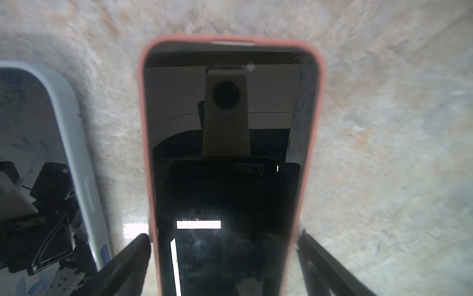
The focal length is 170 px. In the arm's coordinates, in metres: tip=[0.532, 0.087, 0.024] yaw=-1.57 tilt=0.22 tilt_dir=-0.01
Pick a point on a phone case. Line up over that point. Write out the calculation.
Phone case: pixel (235, 40)
Spot straight below the gripper: (222, 243)
Error right in the picture ≈ 0.006 m
Error up in the picture ≈ 0.097 m
Picture right, in the arm's axes = (cos(yaw), sin(yaw)) = (cos(-1.57), sin(-1.57)) = (0.001, -1.000)
Picture up, in the arm's axes = (-sin(yaw), cos(yaw)) = (1.000, 0.001)
Move = error right · picture right + error up · picture up = 0.006 · (0.001, -1.000) + 0.097 · (1.000, 0.001) = (0.097, -0.006) m
Goal = tip + move = (0.532, 0.087) + (0.097, -0.006) = (0.629, 0.081) m
Distance to move = √(0.097² + (-0.006)²) = 0.097 m
Lined up to begin with (within 0.02 m)? 0.097 ≥ 0.02, so no
